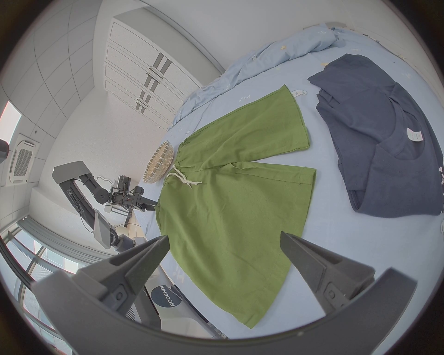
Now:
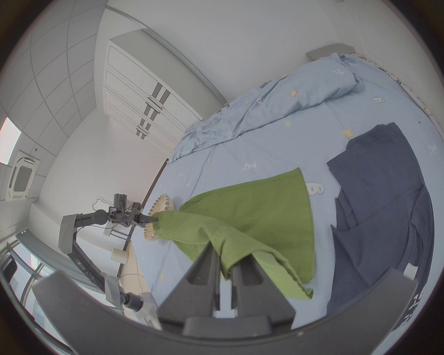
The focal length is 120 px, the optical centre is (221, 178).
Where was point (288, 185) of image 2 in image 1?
[276, 96]
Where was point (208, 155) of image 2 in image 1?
[207, 106]
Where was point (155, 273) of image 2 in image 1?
[151, 214]
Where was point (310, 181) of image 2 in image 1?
[295, 90]
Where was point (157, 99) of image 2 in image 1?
[158, 69]
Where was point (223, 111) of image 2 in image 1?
[222, 75]
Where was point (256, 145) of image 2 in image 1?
[251, 85]
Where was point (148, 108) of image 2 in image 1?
[149, 79]
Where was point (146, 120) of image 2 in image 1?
[146, 92]
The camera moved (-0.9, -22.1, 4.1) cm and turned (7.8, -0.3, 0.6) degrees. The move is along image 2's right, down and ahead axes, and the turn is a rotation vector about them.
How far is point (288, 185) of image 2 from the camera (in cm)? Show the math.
Match in image 1: (276, 96)
Lens distortion: too large to triangulate
Estimated depth: about 28.3 cm
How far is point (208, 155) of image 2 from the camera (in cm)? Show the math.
Match in image 1: (207, 106)
Lens distortion: too large to triangulate
Estimated depth: about 71.5 cm
